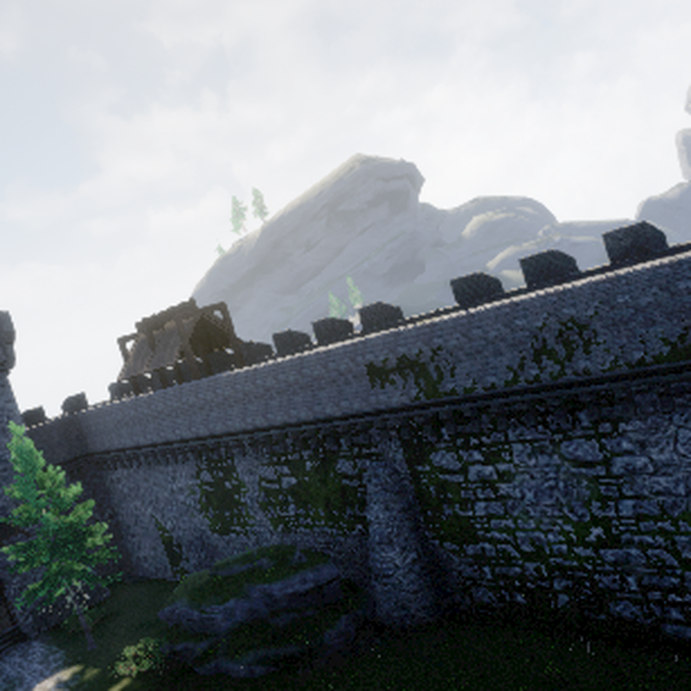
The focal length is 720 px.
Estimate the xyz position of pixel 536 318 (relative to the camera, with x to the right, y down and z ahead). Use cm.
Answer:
(531, -69, 2050)

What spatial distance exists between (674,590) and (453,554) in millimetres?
7427

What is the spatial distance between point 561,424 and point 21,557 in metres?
23.5

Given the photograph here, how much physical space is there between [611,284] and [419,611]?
1343 cm

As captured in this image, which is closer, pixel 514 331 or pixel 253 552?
pixel 514 331

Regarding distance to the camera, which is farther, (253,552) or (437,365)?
(253,552)

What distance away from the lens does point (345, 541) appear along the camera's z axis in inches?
1153

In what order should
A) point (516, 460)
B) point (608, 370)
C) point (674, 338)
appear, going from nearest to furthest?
point (674, 338), point (608, 370), point (516, 460)

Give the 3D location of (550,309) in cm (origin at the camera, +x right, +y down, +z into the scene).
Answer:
(558, -93, 2016)

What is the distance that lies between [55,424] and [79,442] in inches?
71.6

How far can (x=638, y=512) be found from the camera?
2044cm

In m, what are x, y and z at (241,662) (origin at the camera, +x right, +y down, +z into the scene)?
(-3.69, 11.27, 24.95)

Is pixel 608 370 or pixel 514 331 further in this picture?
pixel 514 331

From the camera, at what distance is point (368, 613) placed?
1052 inches

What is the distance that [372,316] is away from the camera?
1195 inches

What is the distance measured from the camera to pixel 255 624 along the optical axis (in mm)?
26229

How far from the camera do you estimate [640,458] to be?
20.0m

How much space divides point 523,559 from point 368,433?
22.7ft

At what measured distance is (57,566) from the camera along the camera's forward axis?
30.5 metres

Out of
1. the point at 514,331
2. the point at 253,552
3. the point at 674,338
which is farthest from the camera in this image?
the point at 253,552

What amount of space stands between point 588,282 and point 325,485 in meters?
14.4

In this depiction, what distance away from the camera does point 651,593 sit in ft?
68.2

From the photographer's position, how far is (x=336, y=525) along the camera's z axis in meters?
29.4
